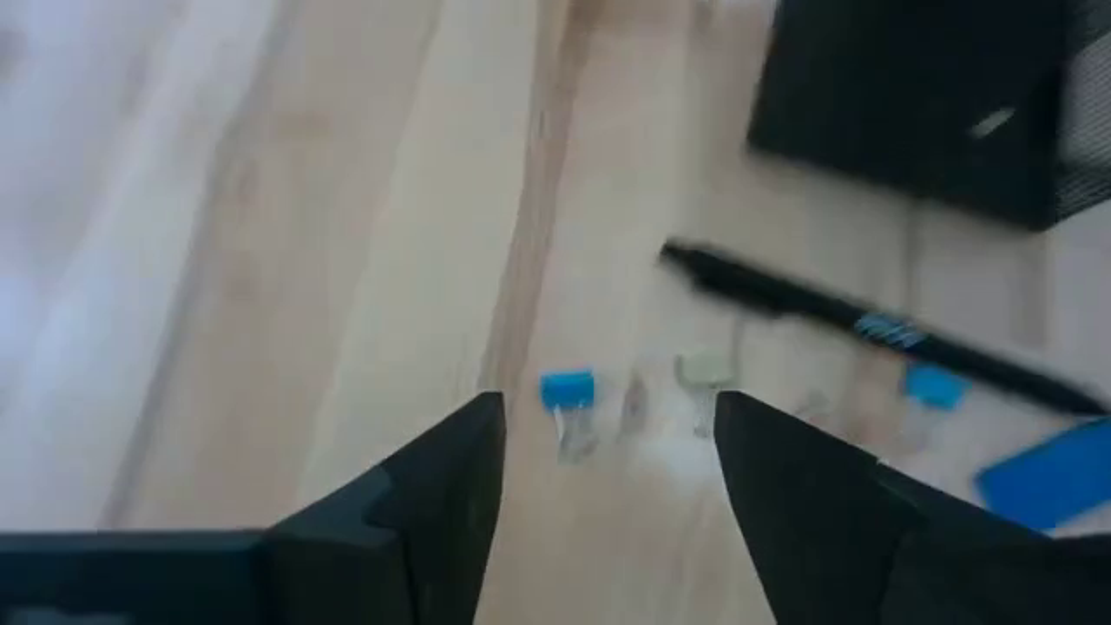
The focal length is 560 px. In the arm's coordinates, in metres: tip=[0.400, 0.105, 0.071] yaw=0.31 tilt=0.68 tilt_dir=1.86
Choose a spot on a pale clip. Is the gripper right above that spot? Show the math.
Pale clip: pixel (702, 370)
Going straight down, the gripper lands at: (591, 448)
Error right in the image ≈ 0.034 m
Error up in the image ≈ 0.023 m
Image right, in the arm's axes = (cos(yaw), sin(yaw)) = (cos(0.31), sin(0.31)) = (0.952, 0.305)
Image up, in the arm's axes = (-sin(yaw), cos(yaw)) = (-0.305, 0.952)
Move = error right × image right + error up × image up = 0.034 × (0.952, 0.305) + 0.023 × (-0.305, 0.952) = (0.025, 0.032) m
Target = tip + move = (0.400, 0.105) + (0.025, 0.032) = (0.425, 0.137) m
Length of the move = √(0.025² + 0.032²) = 0.041 m
Lined up (within 0.02 m)? 0.041 ≥ 0.02, so no
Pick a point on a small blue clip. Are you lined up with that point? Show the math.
Small blue clip: pixel (565, 393)
Going straight down, the gripper lands at: (591, 448)
Error right in the image ≈ -0.009 m
Error up in the image ≈ 0.015 m
Image right, in the arm's axes = (cos(yaw), sin(yaw)) = (cos(0.31), sin(0.31)) = (0.952, 0.305)
Image up, in the arm's axes = (-sin(yaw), cos(yaw)) = (-0.305, 0.952)
Move = error right × image right + error up × image up = -0.009 × (0.952, 0.305) + 0.015 × (-0.305, 0.952) = (-0.013, 0.012) m
Target = tip + move = (0.400, 0.105) + (-0.013, 0.012) = (0.387, 0.117) m
Length of the move = √((-0.013)² + 0.012²) = 0.018 m
Lined up (within 0.02 m)? 0.018 < 0.02, so yes
